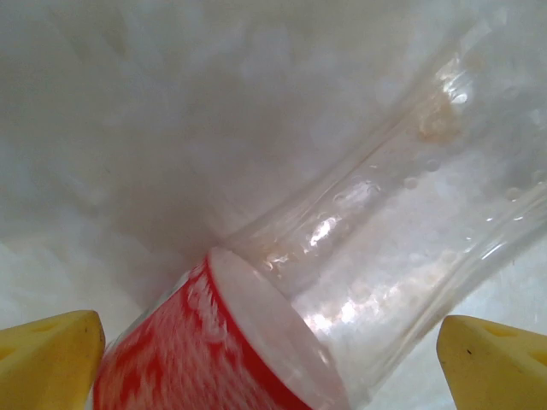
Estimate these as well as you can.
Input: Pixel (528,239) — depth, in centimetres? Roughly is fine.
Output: Approximately 15 cm.
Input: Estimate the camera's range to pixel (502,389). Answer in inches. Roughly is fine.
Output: Roughly 3 in from the viewpoint.
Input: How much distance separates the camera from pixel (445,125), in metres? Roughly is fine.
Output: About 0.13 m from the camera.
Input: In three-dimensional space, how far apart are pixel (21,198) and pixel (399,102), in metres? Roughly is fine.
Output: The distance is about 0.14 m.
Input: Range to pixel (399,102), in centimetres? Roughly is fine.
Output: About 12 cm from the camera.
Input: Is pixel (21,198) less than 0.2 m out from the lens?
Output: yes
